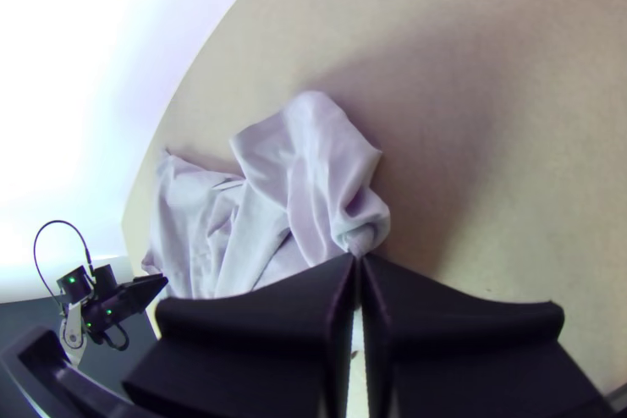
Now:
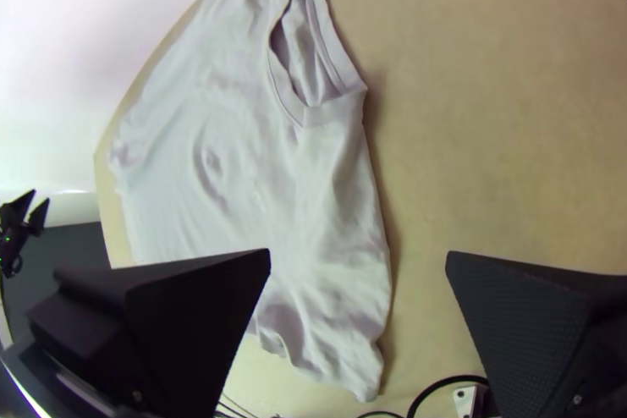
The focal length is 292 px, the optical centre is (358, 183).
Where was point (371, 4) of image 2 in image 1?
[386, 42]
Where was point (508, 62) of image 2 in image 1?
[559, 92]
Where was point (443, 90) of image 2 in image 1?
[491, 139]
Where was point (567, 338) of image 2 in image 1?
on the gripper
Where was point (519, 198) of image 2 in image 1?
[588, 251]
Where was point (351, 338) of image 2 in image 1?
hidden
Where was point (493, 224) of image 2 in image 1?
[562, 284]
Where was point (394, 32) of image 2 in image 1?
[420, 74]
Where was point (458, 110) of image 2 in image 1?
[511, 161]
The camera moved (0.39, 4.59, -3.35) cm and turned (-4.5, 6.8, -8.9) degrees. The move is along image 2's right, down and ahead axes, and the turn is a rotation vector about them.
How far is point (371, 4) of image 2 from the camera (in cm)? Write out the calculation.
Same point in image 1: (386, 42)
Lens distortion: too large to triangulate
Depth by eye: about 25.3 cm
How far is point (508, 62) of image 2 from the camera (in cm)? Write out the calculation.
Same point in image 1: (559, 92)
Lens distortion: too large to triangulate
Depth by eye: about 20.5 cm
